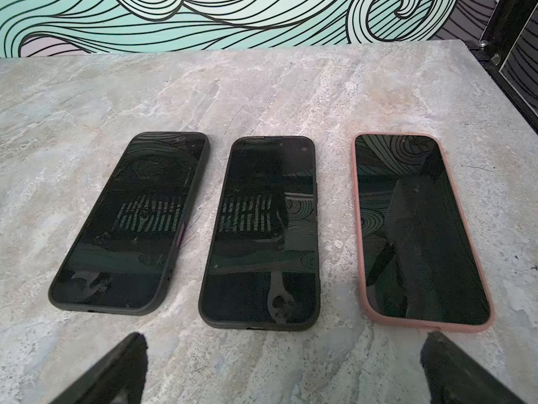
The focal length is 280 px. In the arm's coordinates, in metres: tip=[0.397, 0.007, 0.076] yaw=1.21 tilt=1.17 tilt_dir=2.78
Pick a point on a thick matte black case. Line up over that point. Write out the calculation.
Thick matte black case: pixel (130, 224)
Where the gripper would land: (280, 383)
Gap right in the image ~ -0.110 m
Gap up in the image ~ 0.092 m
Image right, in the arm's axes = (cos(yaw), sin(yaw)) = (cos(1.21), sin(1.21)) = (0.353, 0.936)
Image up, in the arm's axes = (-sin(yaw), cos(yaw)) = (-0.936, 0.353)
Move = gap right * image right + gap up * image up = -0.110 * (0.353, 0.936) + 0.092 * (-0.936, 0.353) = (-0.125, -0.070) m
New position = tip + move = (0.397, 0.007) + (-0.125, -0.070) = (0.272, -0.063) m
Length of the move = sqrt((-0.125)**2 + (-0.070)**2) = 0.143 m
Already lined up (within 0.02 m)? 0.143 >= 0.02, so no
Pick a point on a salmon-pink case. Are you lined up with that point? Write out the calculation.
Salmon-pink case: pixel (423, 228)
Where the gripper would land: (280, 383)
Gap right in the image ~ 0.100 m
Gap up in the image ~ 0.081 m
Image right, in the arm's axes = (cos(yaw), sin(yaw)) = (cos(1.21), sin(1.21)) = (0.353, 0.936)
Image up, in the arm's axes = (-sin(yaw), cos(yaw)) = (-0.936, 0.353)
Move = gap right * image right + gap up * image up = 0.100 * (0.353, 0.936) + 0.081 * (-0.936, 0.353) = (-0.041, 0.122) m
New position = tip + move = (0.397, 0.007) + (-0.041, 0.122) = (0.356, 0.129) m
Length of the move = sqrt((-0.041)**2 + 0.122**2) = 0.129 m
Lined up (within 0.02 m)? 0.129 >= 0.02, so no
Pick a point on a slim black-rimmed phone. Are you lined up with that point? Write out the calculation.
Slim black-rimmed phone: pixel (260, 233)
Where the gripper would land: (280, 383)
Gap right in the image ~ -0.012 m
Gap up in the image ~ 0.084 m
Image right, in the arm's axes = (cos(yaw), sin(yaw)) = (cos(1.21), sin(1.21)) = (0.353, 0.936)
Image up, in the arm's axes = (-sin(yaw), cos(yaw)) = (-0.936, 0.353)
Move = gap right * image right + gap up * image up = -0.012 * (0.353, 0.936) + 0.084 * (-0.936, 0.353) = (-0.083, 0.018) m
New position = tip + move = (0.397, 0.007) + (-0.083, 0.018) = (0.314, 0.025) m
Length of the move = sqrt((-0.083)**2 + 0.018**2) = 0.085 m
Lined up (within 0.02 m)? 0.085 >= 0.02, so no
